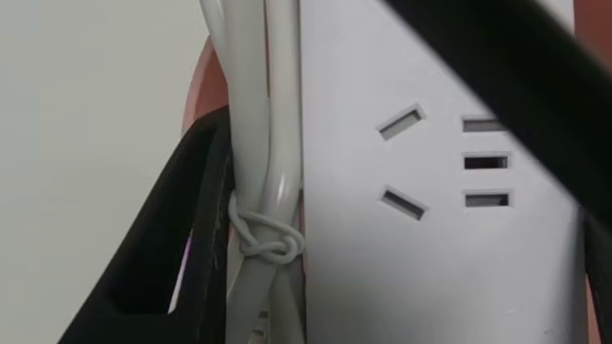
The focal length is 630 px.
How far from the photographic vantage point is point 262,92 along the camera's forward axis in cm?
10.5

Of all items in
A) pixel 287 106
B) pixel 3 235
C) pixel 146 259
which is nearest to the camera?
pixel 146 259

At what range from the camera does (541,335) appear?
9.8 centimetres

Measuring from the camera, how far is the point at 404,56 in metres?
0.100

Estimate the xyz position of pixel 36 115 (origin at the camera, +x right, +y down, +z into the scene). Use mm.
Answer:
(-119, -25, 287)

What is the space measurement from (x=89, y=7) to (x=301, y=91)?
20.0cm

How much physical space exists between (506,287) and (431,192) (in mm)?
19

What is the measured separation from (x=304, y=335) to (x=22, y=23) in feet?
0.777

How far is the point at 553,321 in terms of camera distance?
0.098 m

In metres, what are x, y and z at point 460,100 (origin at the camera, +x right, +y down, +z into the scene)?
(0.025, -0.011, 0.099)

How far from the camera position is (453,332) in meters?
0.099

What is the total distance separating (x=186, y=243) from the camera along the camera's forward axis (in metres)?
0.086

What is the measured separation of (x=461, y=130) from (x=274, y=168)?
0.031m

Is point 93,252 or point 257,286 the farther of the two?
point 93,252

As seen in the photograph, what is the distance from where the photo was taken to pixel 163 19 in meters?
0.261

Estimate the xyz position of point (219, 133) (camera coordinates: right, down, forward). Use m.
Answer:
(-0.014, -0.006, 0.105)

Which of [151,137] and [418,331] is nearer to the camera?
[418,331]

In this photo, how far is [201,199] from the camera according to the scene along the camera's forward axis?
0.093m

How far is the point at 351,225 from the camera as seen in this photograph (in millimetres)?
101

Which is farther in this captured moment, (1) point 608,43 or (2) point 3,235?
(2) point 3,235

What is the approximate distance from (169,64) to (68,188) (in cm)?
7.5

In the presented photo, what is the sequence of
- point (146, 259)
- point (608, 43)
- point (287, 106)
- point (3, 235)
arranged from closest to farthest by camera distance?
point (146, 259) → point (287, 106) → point (608, 43) → point (3, 235)
